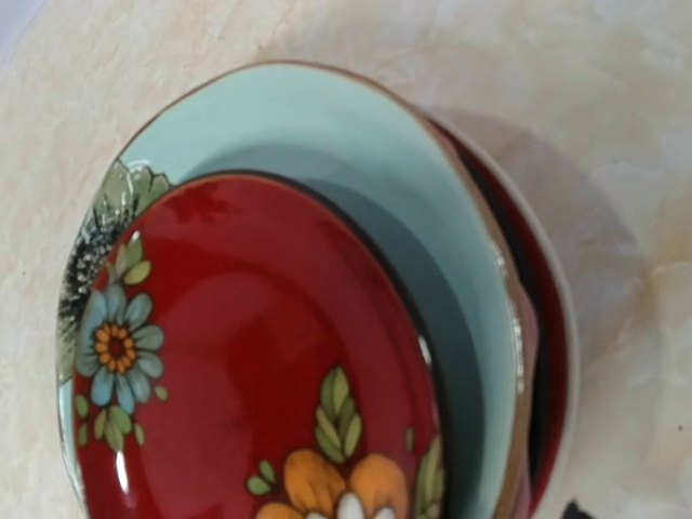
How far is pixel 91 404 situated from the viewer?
0.20 m

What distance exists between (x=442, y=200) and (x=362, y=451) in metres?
0.07

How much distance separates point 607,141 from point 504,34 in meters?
0.06

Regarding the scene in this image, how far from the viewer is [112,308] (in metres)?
0.20

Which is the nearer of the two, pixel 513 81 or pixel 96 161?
pixel 513 81

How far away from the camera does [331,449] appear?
0.14 m

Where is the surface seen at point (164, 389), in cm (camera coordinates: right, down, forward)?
(-6.2, 4.6, 18.7)

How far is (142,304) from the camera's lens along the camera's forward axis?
0.639 feet

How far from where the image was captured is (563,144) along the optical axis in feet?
0.60

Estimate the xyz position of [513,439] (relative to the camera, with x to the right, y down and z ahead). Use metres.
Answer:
(0.038, 0.040, 0.116)

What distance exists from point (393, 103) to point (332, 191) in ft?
0.11

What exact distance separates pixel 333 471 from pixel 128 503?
0.313 ft

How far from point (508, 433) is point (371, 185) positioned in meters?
0.07

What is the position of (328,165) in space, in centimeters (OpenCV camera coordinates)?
(-0.4, -2.8, 16.1)

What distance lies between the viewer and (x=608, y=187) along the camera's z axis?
0.17 metres

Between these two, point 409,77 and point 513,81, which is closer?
point 513,81

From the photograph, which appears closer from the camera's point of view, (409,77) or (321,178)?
(321,178)

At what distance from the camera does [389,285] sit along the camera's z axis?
0.13 metres

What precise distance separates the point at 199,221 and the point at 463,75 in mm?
115

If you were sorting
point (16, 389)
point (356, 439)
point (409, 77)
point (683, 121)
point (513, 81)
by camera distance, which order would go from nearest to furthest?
1. point (356, 439)
2. point (683, 121)
3. point (513, 81)
4. point (409, 77)
5. point (16, 389)

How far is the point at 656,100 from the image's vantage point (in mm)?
166

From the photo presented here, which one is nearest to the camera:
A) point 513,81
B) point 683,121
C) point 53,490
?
point 683,121

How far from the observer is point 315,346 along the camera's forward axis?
0.15 meters
